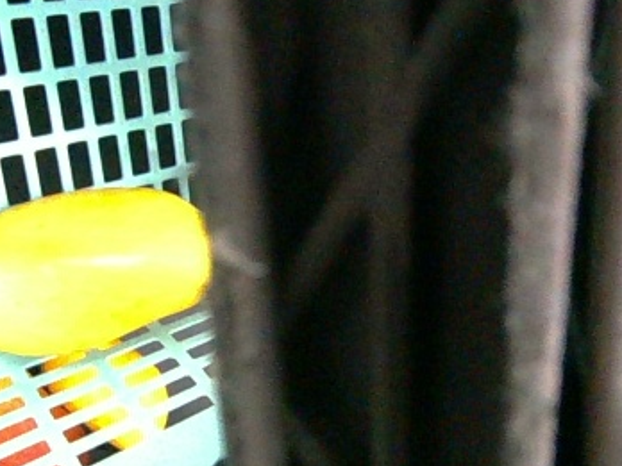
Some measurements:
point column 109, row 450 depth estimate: 0.282 m.
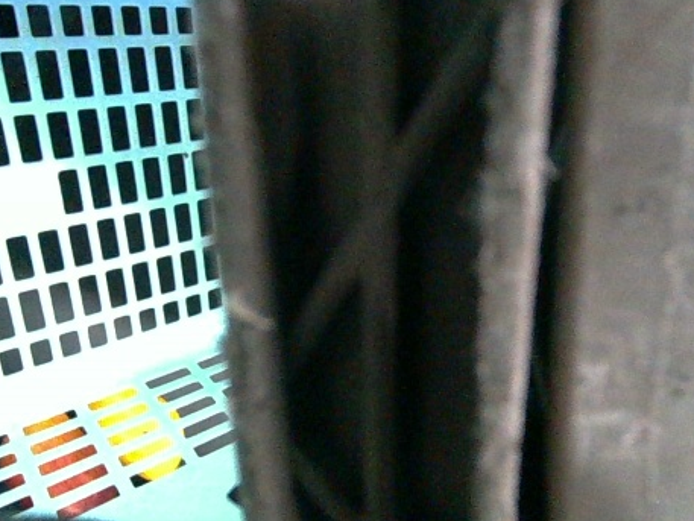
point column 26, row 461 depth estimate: 0.285 m.
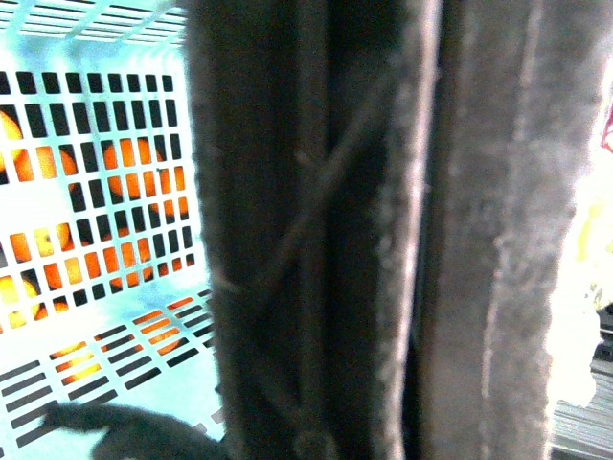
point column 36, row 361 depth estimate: 0.266 m.
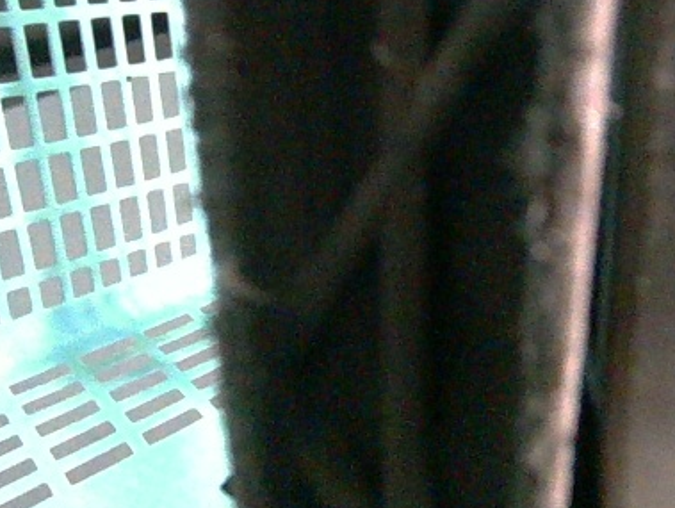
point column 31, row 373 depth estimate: 0.311 m.
